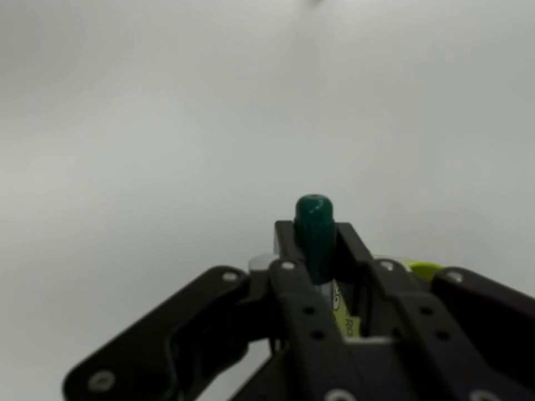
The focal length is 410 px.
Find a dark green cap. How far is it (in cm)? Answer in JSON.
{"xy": [315, 233], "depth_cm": 15.4}
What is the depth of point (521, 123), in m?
0.399
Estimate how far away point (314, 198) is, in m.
0.159
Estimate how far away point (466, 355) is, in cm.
8.1
